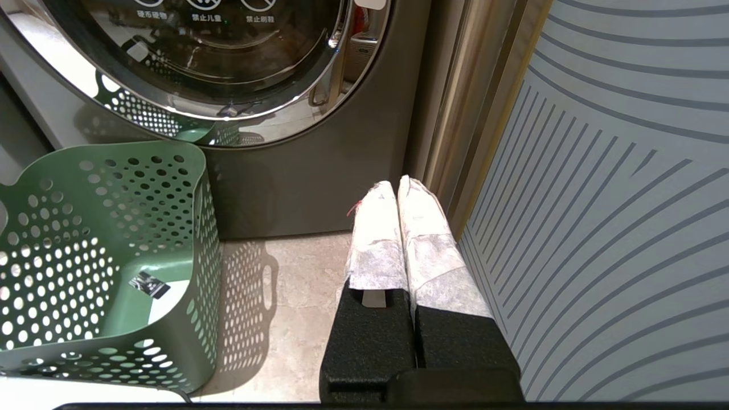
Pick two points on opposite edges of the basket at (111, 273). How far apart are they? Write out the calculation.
Real size ≈ 39.2 cm
Edge pixels: (111, 144), (111, 383)
Size in pixels = 383 - 144 = 239 px
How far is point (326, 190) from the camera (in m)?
0.803
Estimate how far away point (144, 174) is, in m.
0.690
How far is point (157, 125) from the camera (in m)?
0.626
